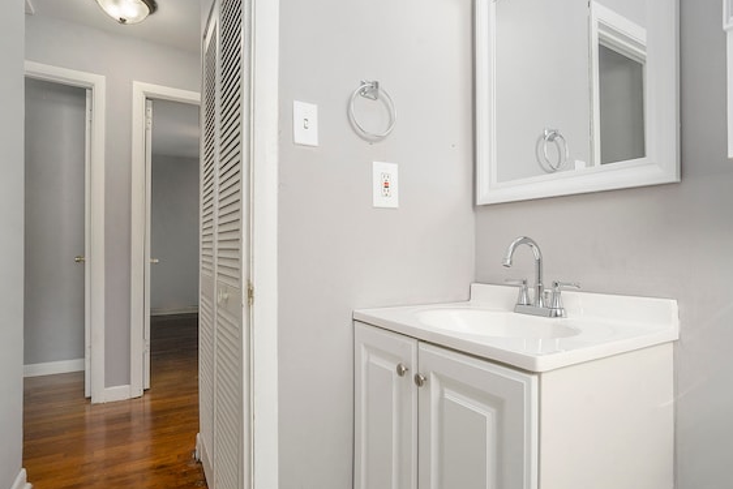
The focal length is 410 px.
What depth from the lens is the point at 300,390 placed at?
1.15m

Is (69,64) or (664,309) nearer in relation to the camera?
(664,309)

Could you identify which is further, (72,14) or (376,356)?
(72,14)

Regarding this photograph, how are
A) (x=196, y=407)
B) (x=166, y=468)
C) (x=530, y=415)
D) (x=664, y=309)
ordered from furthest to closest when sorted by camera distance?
(x=196, y=407) → (x=166, y=468) → (x=664, y=309) → (x=530, y=415)

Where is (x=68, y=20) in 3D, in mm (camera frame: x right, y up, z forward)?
(-1973, 1488, 2833)

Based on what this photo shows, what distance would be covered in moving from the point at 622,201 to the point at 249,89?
3.44ft

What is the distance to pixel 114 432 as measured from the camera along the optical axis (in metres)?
2.32

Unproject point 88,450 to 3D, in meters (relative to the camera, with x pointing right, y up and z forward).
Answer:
(-1.40, -1.04, 2.10)

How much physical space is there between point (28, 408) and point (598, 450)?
3242mm

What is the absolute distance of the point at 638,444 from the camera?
85cm

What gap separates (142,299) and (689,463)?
3144mm

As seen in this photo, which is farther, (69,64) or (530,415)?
(69,64)

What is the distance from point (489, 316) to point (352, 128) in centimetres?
72

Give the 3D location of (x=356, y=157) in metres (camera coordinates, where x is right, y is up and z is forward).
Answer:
(-0.03, 0.27, 1.25)

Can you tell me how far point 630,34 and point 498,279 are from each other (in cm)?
79

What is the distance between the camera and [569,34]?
1233 mm

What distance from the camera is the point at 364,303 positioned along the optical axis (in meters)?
1.25

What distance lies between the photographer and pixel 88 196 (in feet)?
9.58

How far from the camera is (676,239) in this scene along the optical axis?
943mm

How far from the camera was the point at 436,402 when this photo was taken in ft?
2.93

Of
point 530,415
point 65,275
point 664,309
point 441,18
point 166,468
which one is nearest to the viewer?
point 530,415

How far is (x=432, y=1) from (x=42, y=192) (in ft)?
10.9

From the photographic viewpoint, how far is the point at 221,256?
150 centimetres
